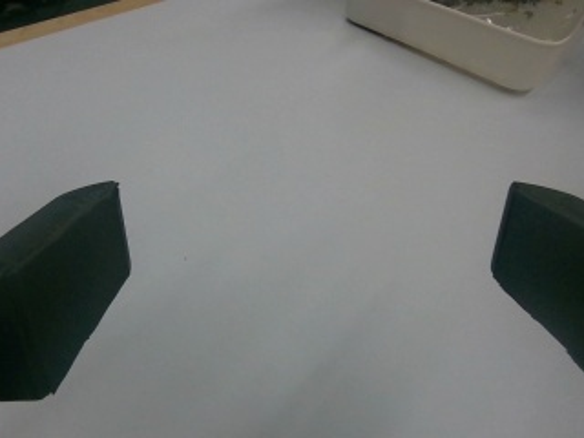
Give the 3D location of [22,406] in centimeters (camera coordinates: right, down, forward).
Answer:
(-11.2, 7.8, 16.1)

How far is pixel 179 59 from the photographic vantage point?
35.6cm

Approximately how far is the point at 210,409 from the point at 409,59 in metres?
0.362

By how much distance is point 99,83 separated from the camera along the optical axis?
1.051 feet

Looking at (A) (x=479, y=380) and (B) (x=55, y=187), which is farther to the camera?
(B) (x=55, y=187)

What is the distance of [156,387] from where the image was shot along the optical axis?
170 millimetres

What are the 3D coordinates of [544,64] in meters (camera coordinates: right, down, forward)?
(0.215, -0.131, 0.338)

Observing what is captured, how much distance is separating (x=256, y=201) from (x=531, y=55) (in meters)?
0.270

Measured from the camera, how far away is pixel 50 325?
6.2 centimetres

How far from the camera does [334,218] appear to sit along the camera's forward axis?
0.247 meters

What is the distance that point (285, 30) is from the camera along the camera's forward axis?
1.365ft

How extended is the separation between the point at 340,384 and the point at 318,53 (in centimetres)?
31.3

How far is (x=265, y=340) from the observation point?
0.623ft

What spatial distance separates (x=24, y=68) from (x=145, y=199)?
0.639 feet

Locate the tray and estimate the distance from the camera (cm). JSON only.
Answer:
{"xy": [466, 37], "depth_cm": 35.8}

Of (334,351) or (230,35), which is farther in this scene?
(230,35)

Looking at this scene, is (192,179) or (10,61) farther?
(10,61)

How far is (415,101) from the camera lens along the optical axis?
34.4cm
